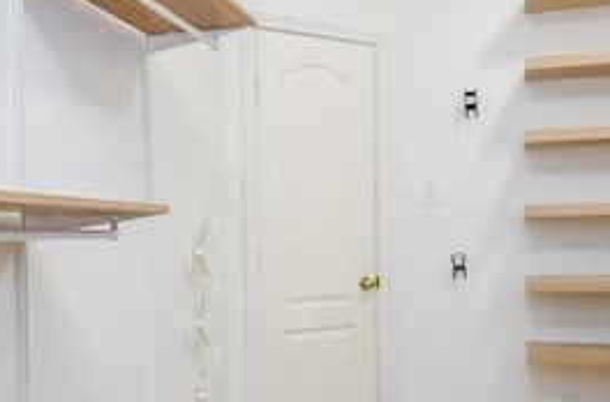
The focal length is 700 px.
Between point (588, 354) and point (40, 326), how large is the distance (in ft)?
7.90

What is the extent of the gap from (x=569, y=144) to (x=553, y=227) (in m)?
0.40

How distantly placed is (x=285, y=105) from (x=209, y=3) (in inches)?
45.4

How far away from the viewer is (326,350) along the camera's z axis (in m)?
3.37

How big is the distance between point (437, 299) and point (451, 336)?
7.7 inches

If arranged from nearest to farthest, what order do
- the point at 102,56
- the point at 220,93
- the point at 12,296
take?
the point at 12,296
the point at 102,56
the point at 220,93

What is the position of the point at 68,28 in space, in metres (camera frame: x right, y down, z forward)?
(-0.66, -0.47, 1.97)

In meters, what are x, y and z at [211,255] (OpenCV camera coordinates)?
(-0.40, 0.24, 2.98)

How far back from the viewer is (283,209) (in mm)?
3298

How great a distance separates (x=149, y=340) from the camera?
241cm

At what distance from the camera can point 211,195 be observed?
301cm

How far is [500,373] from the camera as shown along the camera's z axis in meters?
3.41

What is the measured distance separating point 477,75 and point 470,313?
1174mm

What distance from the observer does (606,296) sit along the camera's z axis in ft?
10.8

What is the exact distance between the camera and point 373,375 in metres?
3.49

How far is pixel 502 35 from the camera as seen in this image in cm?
351

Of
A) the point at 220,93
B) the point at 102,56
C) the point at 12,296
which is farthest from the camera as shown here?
the point at 220,93

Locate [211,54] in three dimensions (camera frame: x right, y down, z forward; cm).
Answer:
(-41, -63, 309)

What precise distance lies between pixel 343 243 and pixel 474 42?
118 cm

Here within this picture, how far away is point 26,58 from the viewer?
1.78m

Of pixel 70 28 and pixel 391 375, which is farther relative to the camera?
pixel 391 375

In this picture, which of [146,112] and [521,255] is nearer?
[146,112]

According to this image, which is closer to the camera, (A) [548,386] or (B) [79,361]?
(B) [79,361]
